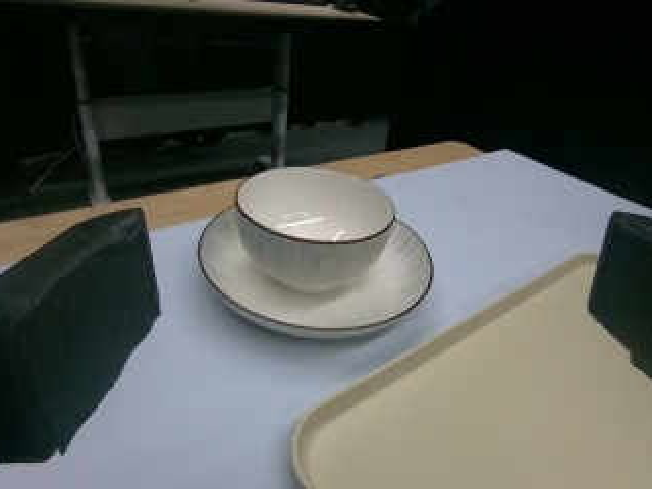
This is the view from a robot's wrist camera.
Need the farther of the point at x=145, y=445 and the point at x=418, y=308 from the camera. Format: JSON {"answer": "point at x=418, y=308"}
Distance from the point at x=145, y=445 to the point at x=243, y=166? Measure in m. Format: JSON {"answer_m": 2.01}
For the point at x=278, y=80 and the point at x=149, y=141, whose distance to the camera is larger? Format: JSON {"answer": "point at x=149, y=141"}
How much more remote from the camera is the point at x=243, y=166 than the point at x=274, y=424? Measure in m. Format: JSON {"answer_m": 1.90}
